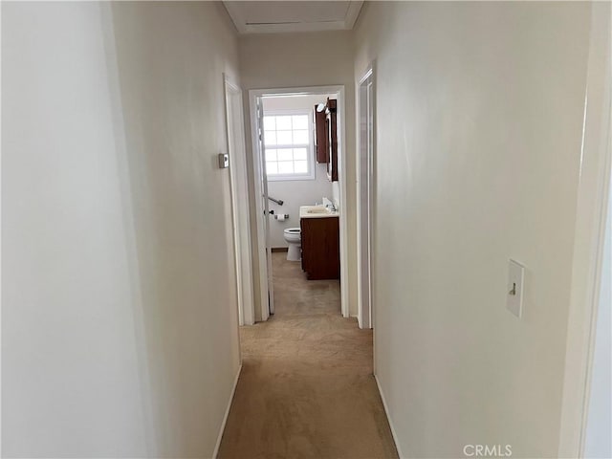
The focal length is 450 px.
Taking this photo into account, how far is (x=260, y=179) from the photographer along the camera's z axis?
3779 millimetres

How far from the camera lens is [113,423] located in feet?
3.64

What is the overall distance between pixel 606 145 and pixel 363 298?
320 cm

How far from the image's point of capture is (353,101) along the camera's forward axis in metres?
3.64

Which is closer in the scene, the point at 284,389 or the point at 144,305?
the point at 144,305

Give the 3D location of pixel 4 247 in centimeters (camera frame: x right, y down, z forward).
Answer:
(-48, 3, 71)

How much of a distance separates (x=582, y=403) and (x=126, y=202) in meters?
1.13

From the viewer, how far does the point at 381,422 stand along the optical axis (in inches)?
101

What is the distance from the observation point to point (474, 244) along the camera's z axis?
1.20m

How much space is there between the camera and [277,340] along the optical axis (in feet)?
11.9

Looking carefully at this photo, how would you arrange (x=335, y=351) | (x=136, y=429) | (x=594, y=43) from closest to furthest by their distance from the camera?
(x=594, y=43)
(x=136, y=429)
(x=335, y=351)

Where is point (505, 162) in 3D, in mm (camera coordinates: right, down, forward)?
(442, -149, 995)

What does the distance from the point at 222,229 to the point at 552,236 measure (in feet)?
6.70

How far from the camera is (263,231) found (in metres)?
3.89

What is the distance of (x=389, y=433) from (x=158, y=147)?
76.2 inches

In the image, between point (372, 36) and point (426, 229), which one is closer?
point (426, 229)

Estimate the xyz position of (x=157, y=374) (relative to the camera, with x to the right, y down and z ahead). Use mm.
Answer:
(-486, 474, 1468)

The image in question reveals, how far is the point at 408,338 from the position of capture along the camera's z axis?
6.63ft

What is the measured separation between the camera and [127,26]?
1285 millimetres

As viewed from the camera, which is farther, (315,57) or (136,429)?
(315,57)

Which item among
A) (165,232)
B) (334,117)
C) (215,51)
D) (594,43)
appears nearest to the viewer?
(594,43)

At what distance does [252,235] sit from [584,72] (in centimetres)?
329

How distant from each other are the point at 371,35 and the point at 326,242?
103 inches
